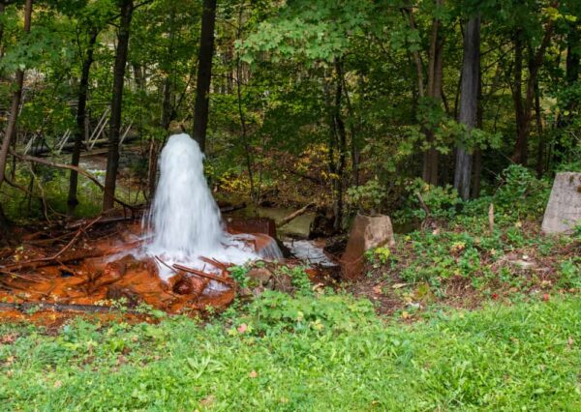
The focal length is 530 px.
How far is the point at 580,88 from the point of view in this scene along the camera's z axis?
10266mm

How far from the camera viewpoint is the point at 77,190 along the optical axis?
16906 mm

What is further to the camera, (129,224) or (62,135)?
(62,135)

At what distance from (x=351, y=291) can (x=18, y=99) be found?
20.4 ft

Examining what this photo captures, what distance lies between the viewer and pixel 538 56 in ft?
38.1

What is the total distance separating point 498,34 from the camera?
1238 centimetres

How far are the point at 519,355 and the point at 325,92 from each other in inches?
442

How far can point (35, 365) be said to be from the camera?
4.33 meters

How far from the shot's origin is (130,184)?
1911 cm

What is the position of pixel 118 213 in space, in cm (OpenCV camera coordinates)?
(-347, 15, 1073)

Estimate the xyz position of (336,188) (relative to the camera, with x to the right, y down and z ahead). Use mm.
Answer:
(1418, -552, 16406)

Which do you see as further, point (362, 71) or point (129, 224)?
point (362, 71)

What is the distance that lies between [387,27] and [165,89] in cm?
937

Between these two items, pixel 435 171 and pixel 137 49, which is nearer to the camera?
pixel 435 171

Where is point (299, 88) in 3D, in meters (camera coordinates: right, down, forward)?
(0.24, -3.05, 13.80)

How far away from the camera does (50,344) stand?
472cm

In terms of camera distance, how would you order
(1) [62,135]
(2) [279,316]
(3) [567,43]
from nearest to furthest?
(2) [279,316] < (3) [567,43] < (1) [62,135]

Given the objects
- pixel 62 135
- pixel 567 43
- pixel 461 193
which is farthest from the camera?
pixel 62 135

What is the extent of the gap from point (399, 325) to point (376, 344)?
0.89 meters

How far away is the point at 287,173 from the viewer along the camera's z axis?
18016 millimetres

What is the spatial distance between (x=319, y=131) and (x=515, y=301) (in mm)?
9792

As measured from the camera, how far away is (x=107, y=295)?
7367 millimetres

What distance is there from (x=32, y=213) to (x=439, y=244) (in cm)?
991
